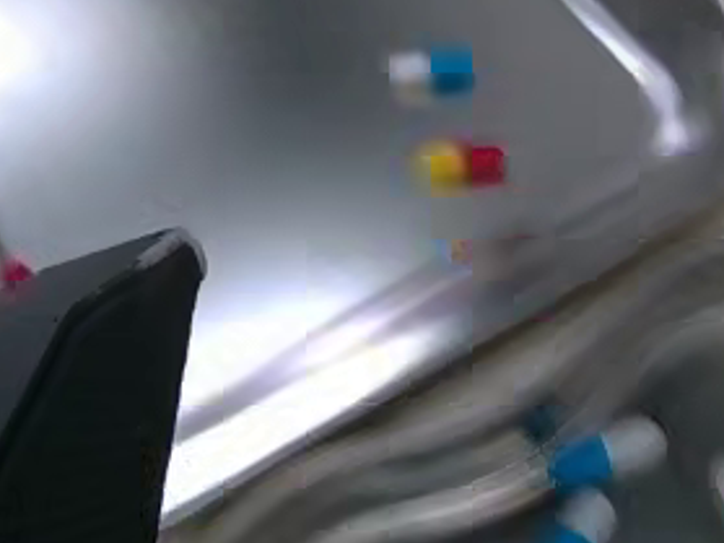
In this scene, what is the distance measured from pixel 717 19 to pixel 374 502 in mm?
133

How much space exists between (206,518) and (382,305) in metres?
0.059

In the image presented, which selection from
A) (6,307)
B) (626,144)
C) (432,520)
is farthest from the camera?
(626,144)

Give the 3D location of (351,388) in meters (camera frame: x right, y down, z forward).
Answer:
(-0.002, 0.022, 0.195)

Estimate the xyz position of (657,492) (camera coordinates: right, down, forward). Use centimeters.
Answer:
(5.6, 4.2, 19.2)

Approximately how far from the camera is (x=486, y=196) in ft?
0.790

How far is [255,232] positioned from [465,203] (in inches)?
2.01

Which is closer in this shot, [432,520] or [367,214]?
[432,520]

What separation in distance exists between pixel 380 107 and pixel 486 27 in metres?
0.037

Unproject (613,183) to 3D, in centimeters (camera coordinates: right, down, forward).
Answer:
(5.8, -2.0, 23.0)

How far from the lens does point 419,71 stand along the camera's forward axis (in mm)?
265

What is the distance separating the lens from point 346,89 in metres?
0.266

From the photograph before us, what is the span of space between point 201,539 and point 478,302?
0.227ft

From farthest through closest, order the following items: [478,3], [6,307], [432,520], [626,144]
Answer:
[478,3] > [626,144] > [432,520] > [6,307]

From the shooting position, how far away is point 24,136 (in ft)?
0.907

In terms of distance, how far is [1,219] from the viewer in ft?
0.864

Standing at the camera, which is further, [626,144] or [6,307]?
[626,144]

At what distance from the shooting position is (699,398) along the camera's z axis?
0.198 metres

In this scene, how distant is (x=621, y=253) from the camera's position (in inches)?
8.22

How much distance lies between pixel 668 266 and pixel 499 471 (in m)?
0.056

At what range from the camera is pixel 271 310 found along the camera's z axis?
235 millimetres

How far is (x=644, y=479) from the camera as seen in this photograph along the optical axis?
0.193 m
